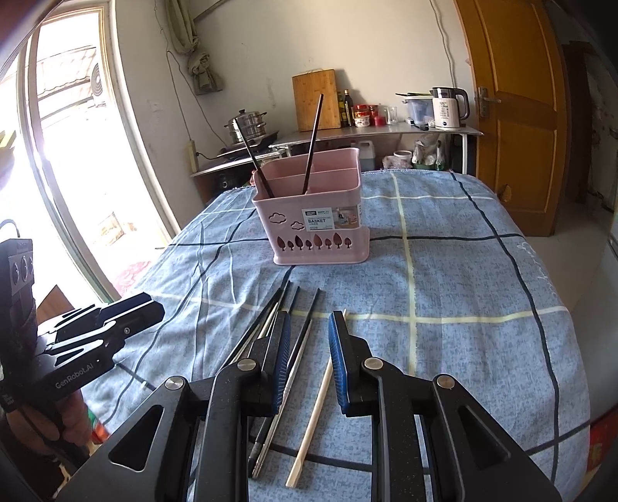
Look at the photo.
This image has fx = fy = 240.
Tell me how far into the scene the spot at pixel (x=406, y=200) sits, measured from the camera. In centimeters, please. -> 44.3 centimeters
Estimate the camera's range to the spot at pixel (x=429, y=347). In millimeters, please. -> 202 millimeters
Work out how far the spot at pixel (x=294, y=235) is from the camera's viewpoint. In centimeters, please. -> 33.4 centimeters
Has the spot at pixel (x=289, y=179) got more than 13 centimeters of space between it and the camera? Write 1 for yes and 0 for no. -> 1
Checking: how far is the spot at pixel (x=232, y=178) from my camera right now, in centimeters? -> 157.8 centimeters
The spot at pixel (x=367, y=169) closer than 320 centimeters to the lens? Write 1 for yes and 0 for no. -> 1
